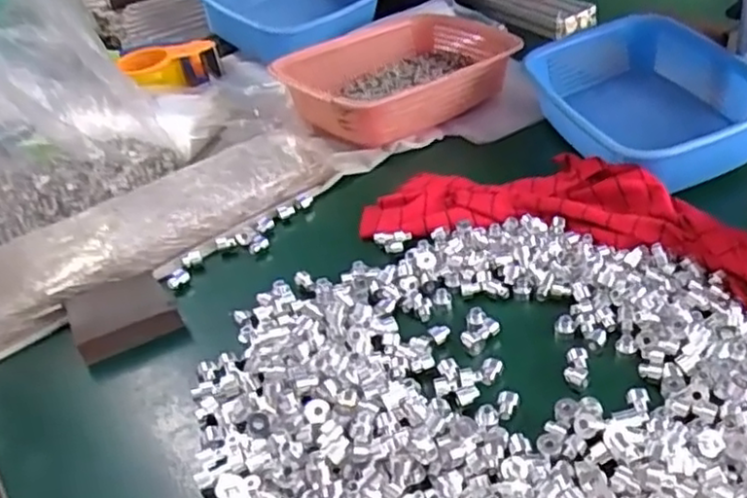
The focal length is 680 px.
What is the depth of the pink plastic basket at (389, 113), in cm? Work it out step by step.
Endpoints: (298, 114), (521, 39)
Real size ≈ 31.2 cm
Size in pixels = √((521 - 298)² + (114 - 39)²) = 235 px
Depth = focal length × real size / size in pixels = 680 × 31.2 / 235 = 90.3 cm
